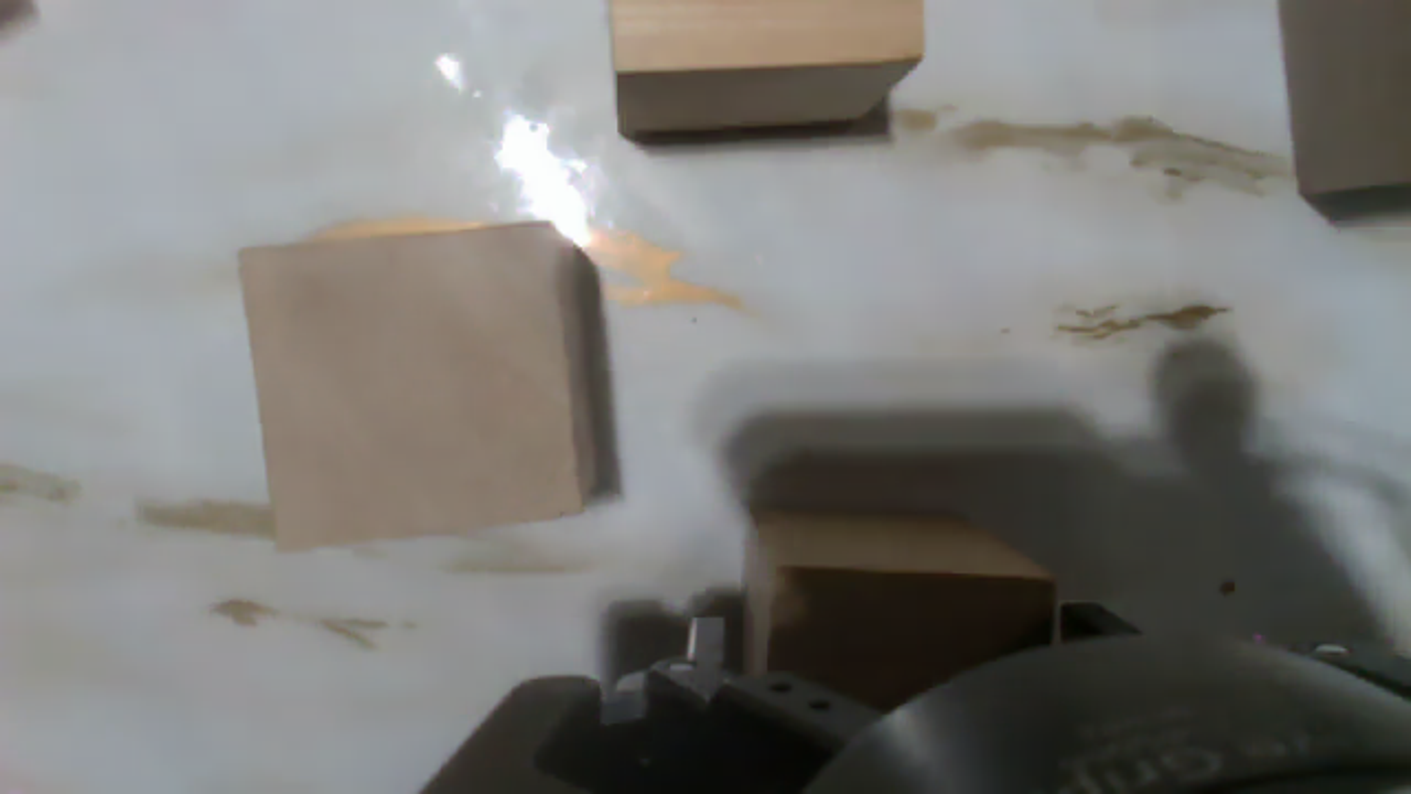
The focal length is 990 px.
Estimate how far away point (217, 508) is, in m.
0.24
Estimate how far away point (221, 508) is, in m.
0.24
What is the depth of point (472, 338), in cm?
18.5
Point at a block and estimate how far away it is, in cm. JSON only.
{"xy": [728, 65], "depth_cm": 19.2}
